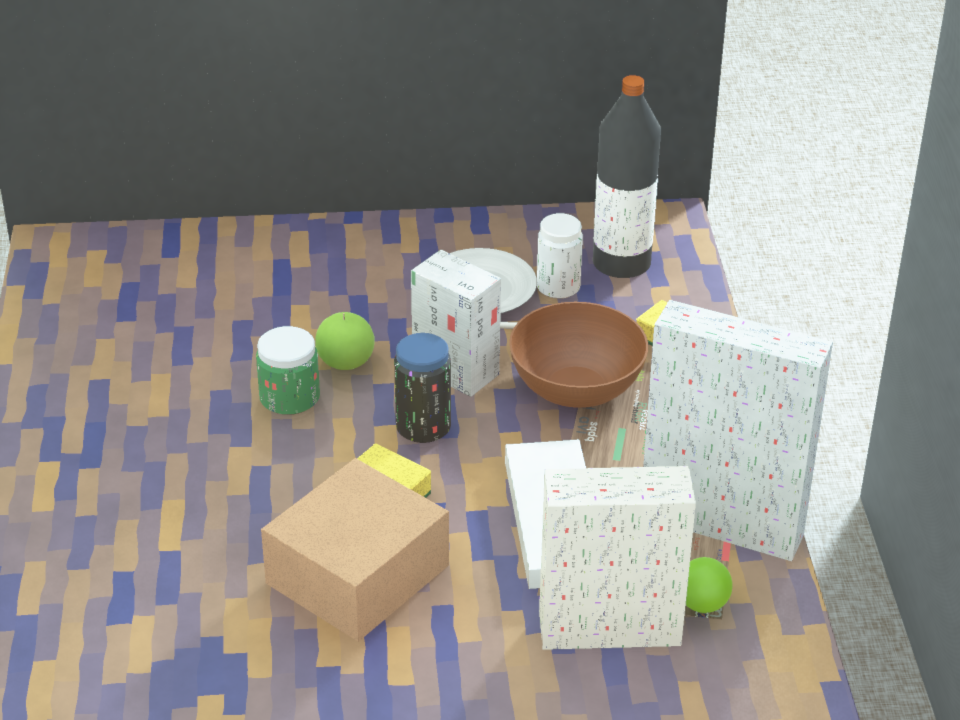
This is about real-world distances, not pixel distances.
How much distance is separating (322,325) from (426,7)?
1.634ft

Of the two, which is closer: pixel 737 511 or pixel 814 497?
pixel 737 511

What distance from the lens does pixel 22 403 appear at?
2679 mm

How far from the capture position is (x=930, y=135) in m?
3.025

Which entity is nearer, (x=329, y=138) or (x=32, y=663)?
(x=32, y=663)

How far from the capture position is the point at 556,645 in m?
2.325

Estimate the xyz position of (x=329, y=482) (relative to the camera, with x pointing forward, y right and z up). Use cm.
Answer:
(242.0, -18.6, -15.1)

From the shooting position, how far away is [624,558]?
7.346 ft

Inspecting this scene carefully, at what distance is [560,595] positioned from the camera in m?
2.272

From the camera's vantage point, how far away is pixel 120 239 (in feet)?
9.789

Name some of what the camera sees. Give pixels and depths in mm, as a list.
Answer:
- box (356, 548): 2329 mm

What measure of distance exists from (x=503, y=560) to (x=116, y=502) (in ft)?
1.666

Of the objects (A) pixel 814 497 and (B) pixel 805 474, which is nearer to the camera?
(B) pixel 805 474

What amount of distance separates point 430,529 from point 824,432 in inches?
58.96

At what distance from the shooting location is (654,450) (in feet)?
7.981

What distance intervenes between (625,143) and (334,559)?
802 millimetres

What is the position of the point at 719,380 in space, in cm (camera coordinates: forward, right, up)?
(232.5, 28.4, -2.4)

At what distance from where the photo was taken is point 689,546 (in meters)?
2.231
